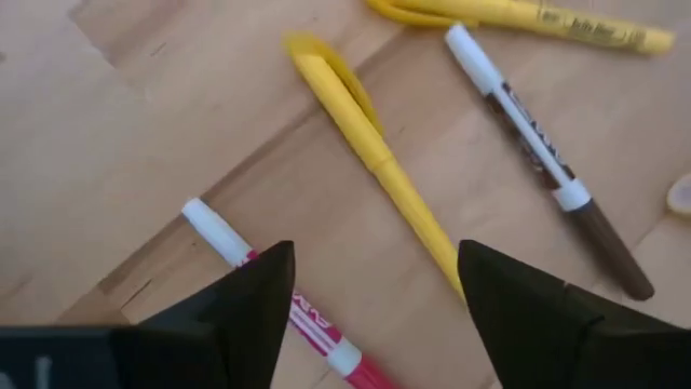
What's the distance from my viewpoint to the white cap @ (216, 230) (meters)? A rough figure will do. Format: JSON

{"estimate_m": 0.14}

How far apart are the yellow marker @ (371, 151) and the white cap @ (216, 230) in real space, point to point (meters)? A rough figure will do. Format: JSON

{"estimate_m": 0.07}

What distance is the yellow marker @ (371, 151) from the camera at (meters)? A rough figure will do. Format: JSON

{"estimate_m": 0.14}

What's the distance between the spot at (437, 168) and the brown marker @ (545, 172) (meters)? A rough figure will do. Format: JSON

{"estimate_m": 0.05}

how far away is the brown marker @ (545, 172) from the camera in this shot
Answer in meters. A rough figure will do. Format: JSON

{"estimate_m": 0.15}

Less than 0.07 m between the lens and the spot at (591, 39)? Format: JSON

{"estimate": false}

